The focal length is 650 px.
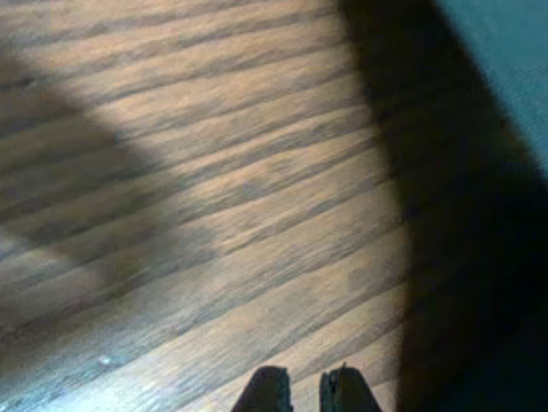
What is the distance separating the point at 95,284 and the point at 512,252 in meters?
0.136

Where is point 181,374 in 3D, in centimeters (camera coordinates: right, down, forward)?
(-1.6, 3.0, 12.0)

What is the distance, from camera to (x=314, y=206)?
13.9cm

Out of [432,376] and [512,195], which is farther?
[512,195]

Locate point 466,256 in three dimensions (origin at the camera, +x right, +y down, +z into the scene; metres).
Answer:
(0.054, 0.014, 0.180)

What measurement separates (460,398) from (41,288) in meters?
0.118

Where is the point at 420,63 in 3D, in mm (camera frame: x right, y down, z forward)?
(37, -36, 160)

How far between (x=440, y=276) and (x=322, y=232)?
0.157 ft

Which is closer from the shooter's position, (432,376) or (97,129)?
(97,129)

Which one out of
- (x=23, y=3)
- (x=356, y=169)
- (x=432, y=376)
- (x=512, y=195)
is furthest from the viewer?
(x=512, y=195)

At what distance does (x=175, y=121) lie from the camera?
4.52 inches

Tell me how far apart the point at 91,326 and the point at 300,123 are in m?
0.057

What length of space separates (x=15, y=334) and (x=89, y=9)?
51 mm

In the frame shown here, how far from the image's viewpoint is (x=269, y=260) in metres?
0.132

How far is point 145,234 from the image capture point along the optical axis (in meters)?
0.113

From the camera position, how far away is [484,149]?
7.20 inches

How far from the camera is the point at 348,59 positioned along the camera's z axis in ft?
0.467

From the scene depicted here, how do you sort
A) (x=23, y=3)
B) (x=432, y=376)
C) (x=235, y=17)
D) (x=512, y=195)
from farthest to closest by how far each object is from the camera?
1. (x=512, y=195)
2. (x=432, y=376)
3. (x=235, y=17)
4. (x=23, y=3)

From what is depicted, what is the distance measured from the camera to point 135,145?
11.0cm

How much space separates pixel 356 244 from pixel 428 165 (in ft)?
0.106

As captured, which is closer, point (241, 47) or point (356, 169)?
point (241, 47)

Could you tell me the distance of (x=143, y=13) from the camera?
0.357 feet

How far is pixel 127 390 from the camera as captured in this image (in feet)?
0.371
